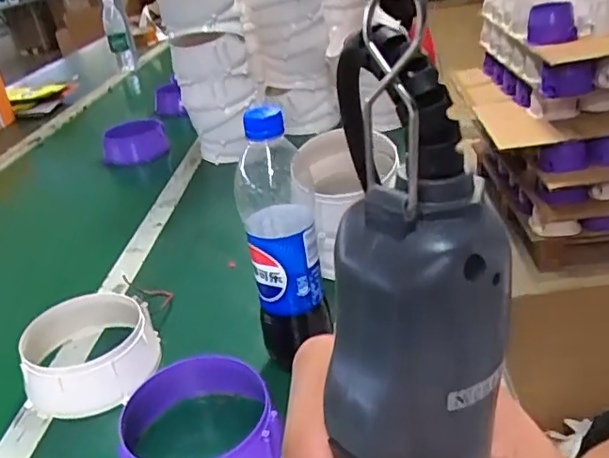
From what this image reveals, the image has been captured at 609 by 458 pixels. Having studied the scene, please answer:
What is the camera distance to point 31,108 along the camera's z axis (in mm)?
1457

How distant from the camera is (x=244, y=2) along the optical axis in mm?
1021

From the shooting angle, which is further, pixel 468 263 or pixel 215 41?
pixel 215 41

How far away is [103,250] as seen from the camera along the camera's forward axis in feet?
4.013

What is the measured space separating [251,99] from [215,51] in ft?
0.359

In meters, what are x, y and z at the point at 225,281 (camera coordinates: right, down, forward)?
(-0.094, 0.062, 0.674)

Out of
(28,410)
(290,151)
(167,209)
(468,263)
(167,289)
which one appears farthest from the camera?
(167,209)

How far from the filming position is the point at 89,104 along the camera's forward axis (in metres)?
1.517

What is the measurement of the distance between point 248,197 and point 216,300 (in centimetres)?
23.5

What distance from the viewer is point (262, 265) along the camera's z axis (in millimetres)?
469

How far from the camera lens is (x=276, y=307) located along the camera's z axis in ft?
1.598

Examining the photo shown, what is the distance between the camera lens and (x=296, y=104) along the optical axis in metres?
1.066

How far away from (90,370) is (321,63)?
72.9cm

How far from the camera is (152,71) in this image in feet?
8.180

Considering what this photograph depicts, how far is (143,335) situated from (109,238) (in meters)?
0.730

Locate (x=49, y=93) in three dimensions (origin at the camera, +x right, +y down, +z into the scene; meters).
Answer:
(-0.662, -0.351, 1.464)

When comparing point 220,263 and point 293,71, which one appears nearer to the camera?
point 220,263

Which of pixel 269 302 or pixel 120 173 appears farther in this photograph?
pixel 120 173

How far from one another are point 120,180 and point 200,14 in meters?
0.370

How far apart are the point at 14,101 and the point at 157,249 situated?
3.115 ft

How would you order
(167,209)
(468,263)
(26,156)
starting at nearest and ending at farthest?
(468,263) → (167,209) → (26,156)

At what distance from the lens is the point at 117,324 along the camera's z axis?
0.607 metres

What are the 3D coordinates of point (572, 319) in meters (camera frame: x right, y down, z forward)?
(0.416, 0.141, 0.908)
